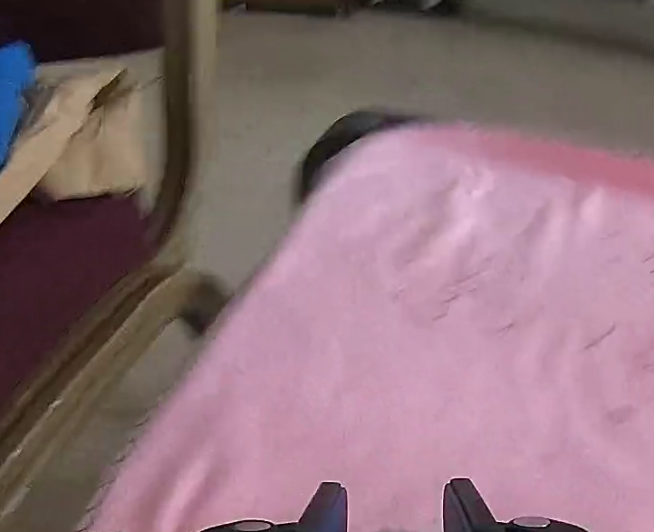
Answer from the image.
depth reading for pixel (74, 477) (cm): 23.4
lens-to-pixel (165, 55) distance (cm): 34.6
sensor-to-pixel (15, 107) distance (cm): 25.6
